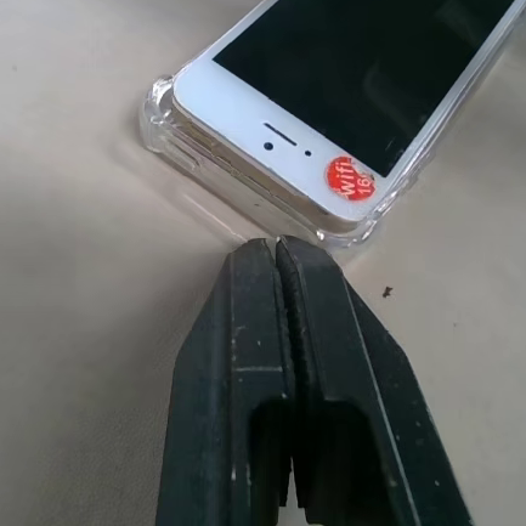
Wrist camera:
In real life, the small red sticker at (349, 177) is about 0.4 inches long.
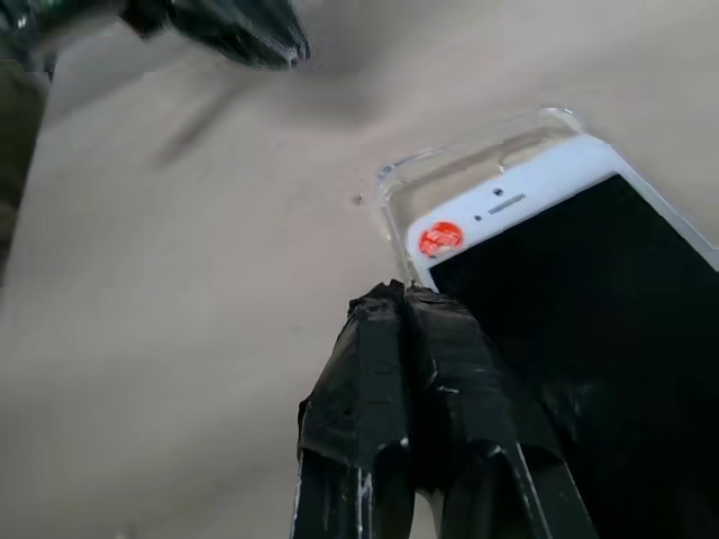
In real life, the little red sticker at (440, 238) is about 0.5 inches long.
